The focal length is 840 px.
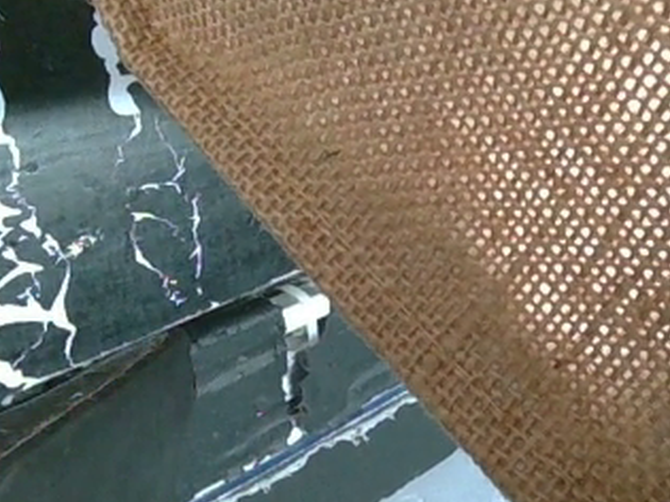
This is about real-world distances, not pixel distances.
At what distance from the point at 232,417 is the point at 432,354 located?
201 millimetres

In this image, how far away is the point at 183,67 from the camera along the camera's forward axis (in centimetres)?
13.6

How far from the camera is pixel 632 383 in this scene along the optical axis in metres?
0.09

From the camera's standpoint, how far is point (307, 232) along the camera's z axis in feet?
0.39

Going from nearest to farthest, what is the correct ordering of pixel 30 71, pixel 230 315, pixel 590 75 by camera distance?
pixel 590 75
pixel 30 71
pixel 230 315

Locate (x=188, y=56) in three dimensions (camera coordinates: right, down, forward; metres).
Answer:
(-0.023, -0.031, 0.136)

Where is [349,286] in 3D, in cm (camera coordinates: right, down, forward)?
(0.2, 0.5, 11.6)

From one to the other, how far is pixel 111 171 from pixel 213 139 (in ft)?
0.36

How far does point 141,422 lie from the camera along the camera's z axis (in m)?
0.12

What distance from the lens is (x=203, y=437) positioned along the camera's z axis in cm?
29.2

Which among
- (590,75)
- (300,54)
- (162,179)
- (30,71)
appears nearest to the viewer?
(590,75)

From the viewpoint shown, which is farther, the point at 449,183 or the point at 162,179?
the point at 162,179

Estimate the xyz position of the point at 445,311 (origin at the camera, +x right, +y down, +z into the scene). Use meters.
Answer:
(0.014, 0.008, 0.107)

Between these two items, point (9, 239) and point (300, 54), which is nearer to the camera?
point (300, 54)

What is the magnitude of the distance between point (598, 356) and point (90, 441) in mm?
62

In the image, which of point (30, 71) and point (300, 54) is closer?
point (300, 54)

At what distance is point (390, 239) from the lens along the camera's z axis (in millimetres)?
111

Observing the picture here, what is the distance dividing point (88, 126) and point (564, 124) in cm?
15.9

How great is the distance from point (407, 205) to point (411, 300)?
0.01 meters

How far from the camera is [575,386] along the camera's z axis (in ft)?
0.32

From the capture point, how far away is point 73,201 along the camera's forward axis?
22.7 centimetres

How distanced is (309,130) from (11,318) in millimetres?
141

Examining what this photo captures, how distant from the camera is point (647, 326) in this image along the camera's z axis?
90 mm
